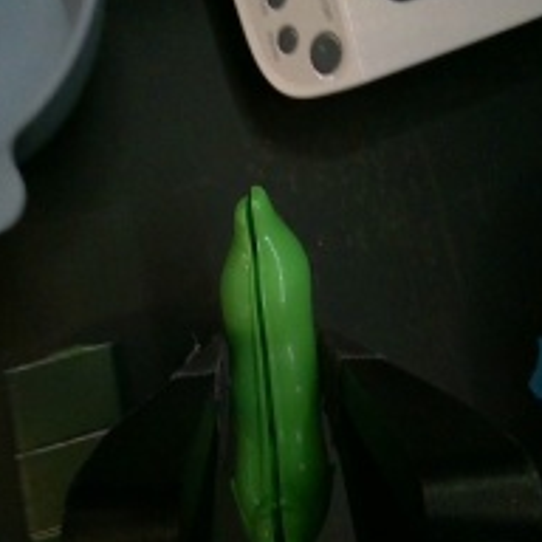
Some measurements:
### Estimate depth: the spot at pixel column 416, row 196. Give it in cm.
Close to 22.1 cm.

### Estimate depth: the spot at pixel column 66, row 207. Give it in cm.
Close to 18.7 cm.

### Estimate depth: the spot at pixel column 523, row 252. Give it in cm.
Close to 23.1 cm.

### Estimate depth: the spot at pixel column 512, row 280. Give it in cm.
Close to 22.8 cm.

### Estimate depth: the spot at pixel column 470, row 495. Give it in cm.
Close to 6.0 cm.

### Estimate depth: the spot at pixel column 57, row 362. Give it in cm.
Close to 14.8 cm.

